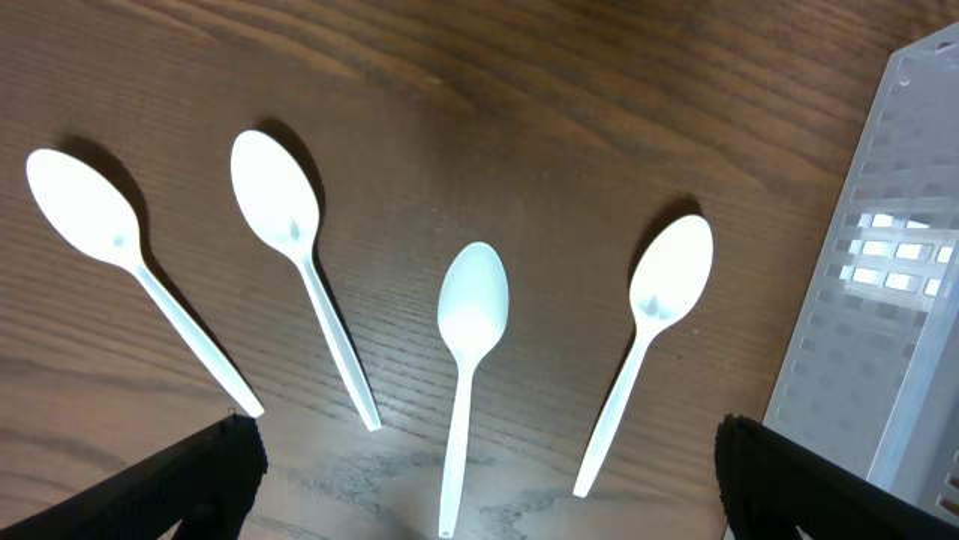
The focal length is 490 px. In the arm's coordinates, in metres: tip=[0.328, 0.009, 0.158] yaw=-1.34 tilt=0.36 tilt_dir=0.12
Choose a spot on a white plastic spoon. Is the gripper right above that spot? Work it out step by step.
White plastic spoon: pixel (474, 294)
Going straight down, the gripper lands at: (468, 303)
Gap right in the image ≈ 0.002 m
Gap up in the image ≈ 0.005 m
Image right, in the arm's axes = (cos(yaw), sin(yaw)) = (cos(-1.34), sin(-1.34)) = (0.229, -0.973)
Image up, in the arm's axes = (-sin(yaw), cos(yaw)) = (0.973, 0.229)
Move = gap right × image right + gap up × image up = 0.002 × (0.229, -0.973) + 0.005 × (0.973, 0.229) = (0.005, -0.001) m
Target = tip + move = (0.328, 0.009) + (0.005, -0.001) = (0.333, 0.008) m
Distance to move = √(0.005² + (-0.001)²) = 0.005 m
Lined up (within 0.02 m)? 0.005 < 0.02, so yes
